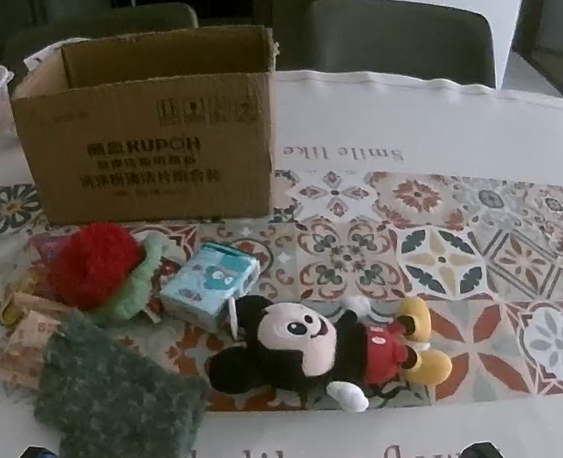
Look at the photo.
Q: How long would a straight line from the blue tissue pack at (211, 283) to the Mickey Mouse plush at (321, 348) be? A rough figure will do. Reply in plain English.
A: Looks like 4 inches.
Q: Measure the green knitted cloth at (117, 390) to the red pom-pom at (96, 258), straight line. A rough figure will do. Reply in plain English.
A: I'd say 4 inches.
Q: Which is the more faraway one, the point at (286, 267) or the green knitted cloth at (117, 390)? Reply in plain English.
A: The point at (286, 267), by depth.
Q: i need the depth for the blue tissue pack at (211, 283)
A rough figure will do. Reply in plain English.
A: It's about 14 inches away.
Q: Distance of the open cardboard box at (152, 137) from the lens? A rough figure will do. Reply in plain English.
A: Roughly 16 inches from the viewpoint.
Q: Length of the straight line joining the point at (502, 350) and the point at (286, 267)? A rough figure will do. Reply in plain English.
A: Around 8 inches, point to point.
